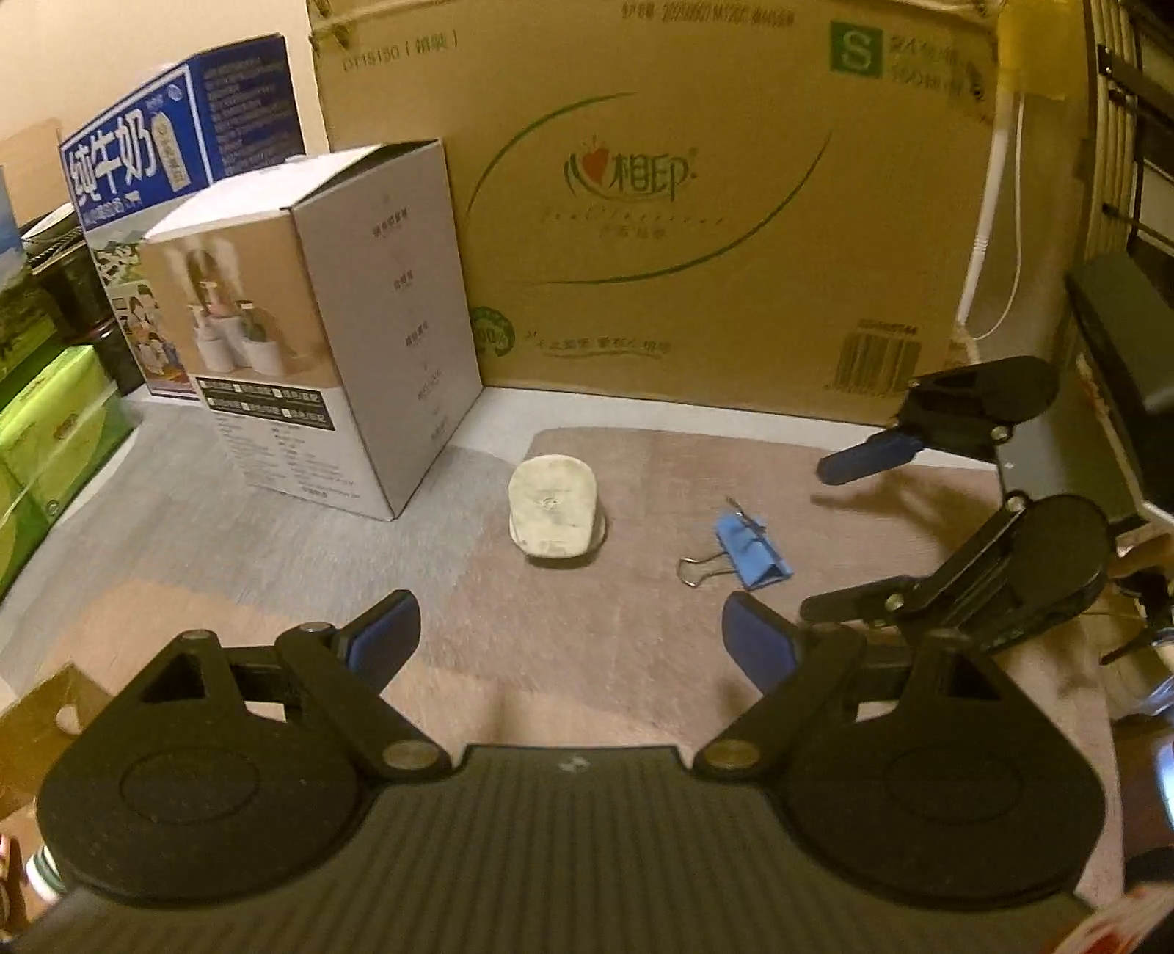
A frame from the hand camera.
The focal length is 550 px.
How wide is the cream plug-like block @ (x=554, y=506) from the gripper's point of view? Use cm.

4.2

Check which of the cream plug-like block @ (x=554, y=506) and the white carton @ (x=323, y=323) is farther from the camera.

cream plug-like block

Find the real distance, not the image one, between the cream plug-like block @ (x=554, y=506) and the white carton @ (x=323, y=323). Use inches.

5.3

